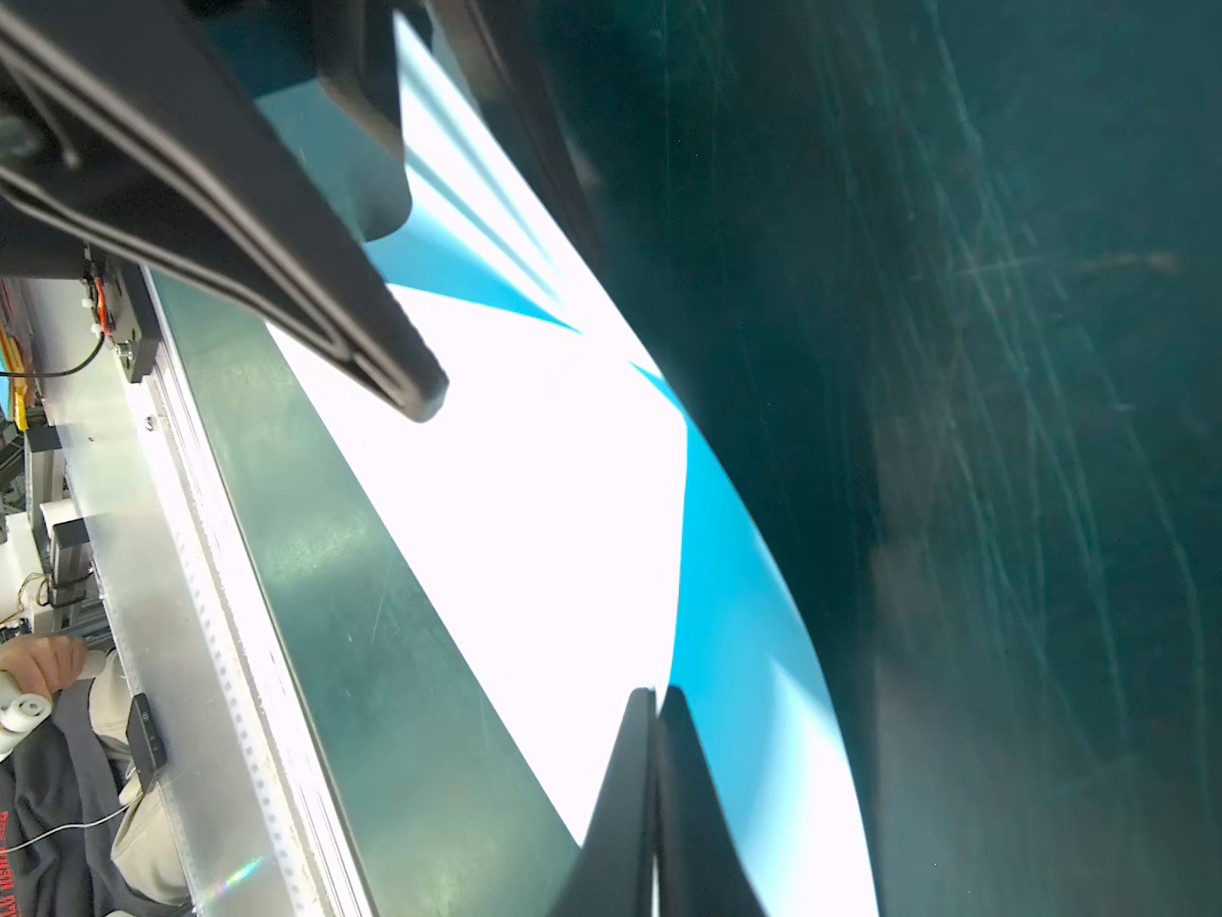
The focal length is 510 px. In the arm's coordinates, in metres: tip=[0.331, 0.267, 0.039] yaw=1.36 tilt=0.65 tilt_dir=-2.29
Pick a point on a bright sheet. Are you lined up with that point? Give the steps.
Bright sheet: at (539, 516)
Where the gripper would land if lowered vertically: (714, 649)
Gap right in the image ≈ -0.056 m
Gap up in the image ≈ 0.020 m
Image right, in the arm's axes = (cos(yaw), sin(yaw)) = (cos(1.36), sin(1.36)) = (0.209, 0.978)
Image up, in the arm's axes = (-sin(yaw), cos(yaw)) = (-0.978, 0.209)
Move = gap right · image right + gap up · image up = -0.056 · (0.209, 0.978) + 0.020 · (-0.978, 0.209) = (-0.031, -0.051) m
Goal = tip + move = (0.331, 0.267) + (-0.031, -0.051) = (0.300, 0.216) m
Length of the move = √((-0.031)² + (-0.051)²) = 0.060 m
Lined up (within 0.02 m)? 0.060 ≥ 0.02, so no
